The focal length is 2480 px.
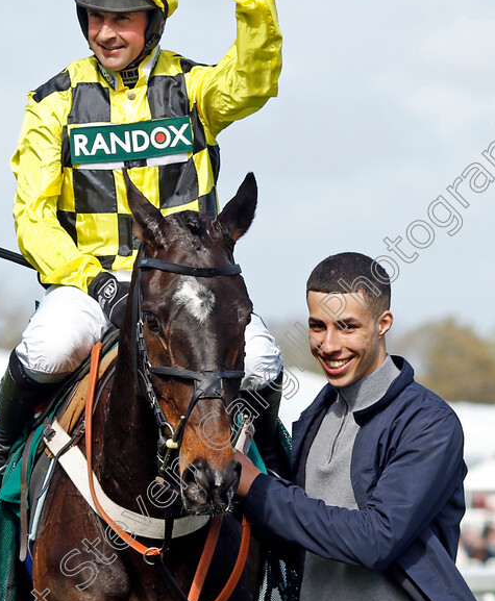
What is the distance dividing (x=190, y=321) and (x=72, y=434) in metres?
1.69

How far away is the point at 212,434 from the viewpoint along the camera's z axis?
575 cm

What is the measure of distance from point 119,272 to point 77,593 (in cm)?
155

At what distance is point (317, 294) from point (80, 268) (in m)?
1.72

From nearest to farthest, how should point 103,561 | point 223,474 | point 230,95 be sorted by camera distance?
point 223,474 → point 103,561 → point 230,95

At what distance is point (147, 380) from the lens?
6.32 metres

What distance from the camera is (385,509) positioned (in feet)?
19.8

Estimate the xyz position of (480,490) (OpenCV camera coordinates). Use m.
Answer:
(3.66, 2.97, 38.93)

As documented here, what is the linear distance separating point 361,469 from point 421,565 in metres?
0.31

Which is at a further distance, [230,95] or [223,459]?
[230,95]

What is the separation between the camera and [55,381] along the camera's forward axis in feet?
26.5

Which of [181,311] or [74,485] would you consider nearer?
[181,311]

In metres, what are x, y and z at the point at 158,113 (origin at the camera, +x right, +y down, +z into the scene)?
(-0.30, -0.65, 8.54)

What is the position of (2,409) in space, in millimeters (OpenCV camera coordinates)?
(-830, 371, 8400)

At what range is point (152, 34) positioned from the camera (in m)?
8.57

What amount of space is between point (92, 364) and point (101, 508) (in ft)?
2.27

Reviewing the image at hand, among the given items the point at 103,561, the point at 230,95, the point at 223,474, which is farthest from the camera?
the point at 230,95

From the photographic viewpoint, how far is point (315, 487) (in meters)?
6.68

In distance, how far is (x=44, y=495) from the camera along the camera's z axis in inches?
300

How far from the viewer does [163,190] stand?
8.51 meters

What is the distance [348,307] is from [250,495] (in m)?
0.56

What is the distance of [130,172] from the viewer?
27.7 feet

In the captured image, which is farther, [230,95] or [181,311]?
[230,95]
